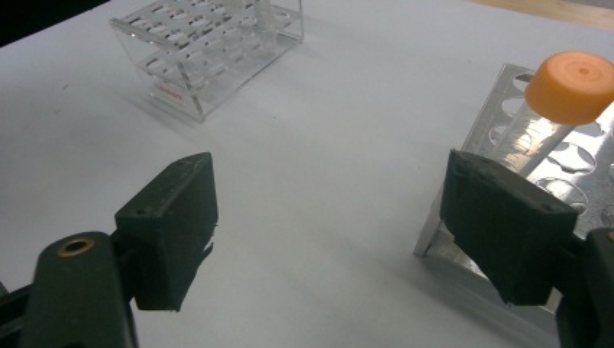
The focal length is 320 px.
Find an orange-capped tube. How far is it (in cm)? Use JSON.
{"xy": [572, 86], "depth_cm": 8.6}
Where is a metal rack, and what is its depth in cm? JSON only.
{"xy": [598, 177], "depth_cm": 12.8}
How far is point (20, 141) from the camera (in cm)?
28.2
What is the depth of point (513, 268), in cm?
7.3
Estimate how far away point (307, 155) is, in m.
0.246
